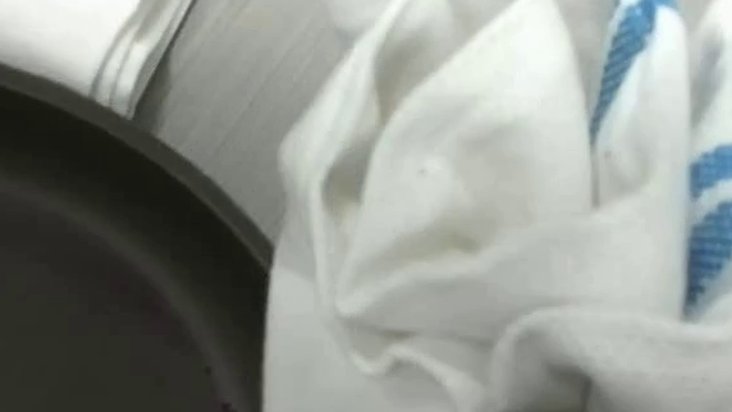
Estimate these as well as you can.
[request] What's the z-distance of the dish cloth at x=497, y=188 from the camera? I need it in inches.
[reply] Close to 6.0 in.
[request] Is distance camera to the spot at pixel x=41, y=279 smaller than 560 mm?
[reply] Yes.
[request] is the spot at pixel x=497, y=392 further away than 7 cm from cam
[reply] Yes.
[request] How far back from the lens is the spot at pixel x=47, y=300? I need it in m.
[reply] I'd say 0.342 m.
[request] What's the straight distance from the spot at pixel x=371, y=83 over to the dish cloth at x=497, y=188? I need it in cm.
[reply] Straight line: 3.4 cm.
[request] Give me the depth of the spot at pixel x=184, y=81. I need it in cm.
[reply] It's 35.0 cm away.
